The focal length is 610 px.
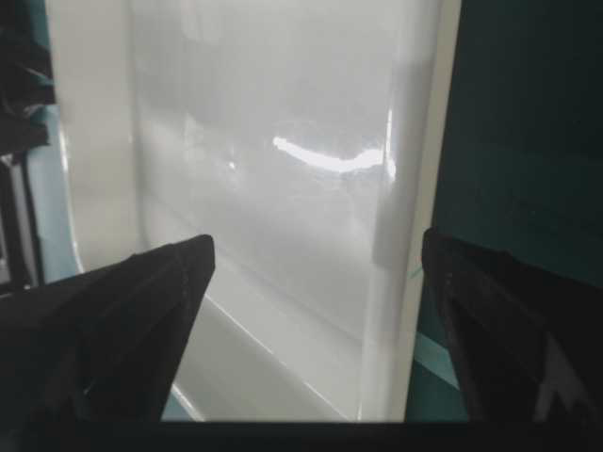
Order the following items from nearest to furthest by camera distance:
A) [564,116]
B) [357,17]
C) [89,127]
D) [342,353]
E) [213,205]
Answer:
[564,116] → [357,17] → [342,353] → [213,205] → [89,127]

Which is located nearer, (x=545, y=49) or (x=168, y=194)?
(x=545, y=49)

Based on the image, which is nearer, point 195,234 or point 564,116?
point 564,116

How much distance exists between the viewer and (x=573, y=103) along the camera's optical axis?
14.1 cm

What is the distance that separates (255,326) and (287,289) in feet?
0.13

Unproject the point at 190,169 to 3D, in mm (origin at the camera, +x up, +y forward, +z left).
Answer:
(34, 314, 55)

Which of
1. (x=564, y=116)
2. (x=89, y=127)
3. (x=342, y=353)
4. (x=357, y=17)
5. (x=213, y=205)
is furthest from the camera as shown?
(x=89, y=127)

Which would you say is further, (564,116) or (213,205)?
(213,205)

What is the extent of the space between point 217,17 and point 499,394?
0.20 m

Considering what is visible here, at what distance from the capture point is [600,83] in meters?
0.14

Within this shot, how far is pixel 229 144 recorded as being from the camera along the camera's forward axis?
10.85 inches

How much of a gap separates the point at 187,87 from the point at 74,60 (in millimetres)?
97

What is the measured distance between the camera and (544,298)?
0.10 m

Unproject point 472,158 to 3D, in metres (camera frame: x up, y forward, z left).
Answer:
(0.021, 0.167, -0.048)

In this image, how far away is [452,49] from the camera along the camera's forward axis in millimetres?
157

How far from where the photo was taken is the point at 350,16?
19.6 centimetres

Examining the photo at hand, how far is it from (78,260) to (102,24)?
148 mm

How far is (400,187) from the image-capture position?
14.0 centimetres

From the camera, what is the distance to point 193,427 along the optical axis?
74 mm

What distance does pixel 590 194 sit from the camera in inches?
5.57

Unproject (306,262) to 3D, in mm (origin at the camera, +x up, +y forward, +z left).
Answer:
(-11, 243, -4)

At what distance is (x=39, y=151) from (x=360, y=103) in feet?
1.53

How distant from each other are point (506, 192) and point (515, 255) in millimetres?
17
